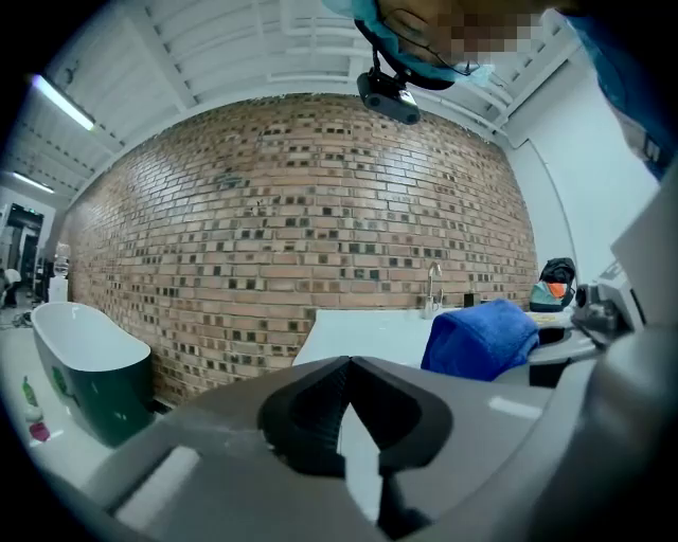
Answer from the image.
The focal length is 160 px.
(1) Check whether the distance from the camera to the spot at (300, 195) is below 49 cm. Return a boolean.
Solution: False
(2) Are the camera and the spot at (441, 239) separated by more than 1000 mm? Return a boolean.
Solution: False
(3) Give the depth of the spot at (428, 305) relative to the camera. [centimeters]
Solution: 64.7 cm.
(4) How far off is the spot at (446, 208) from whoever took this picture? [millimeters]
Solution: 812 mm.
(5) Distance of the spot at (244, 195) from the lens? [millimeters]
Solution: 726 mm.
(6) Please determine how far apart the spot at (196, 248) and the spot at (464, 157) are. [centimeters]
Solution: 190.9 cm.
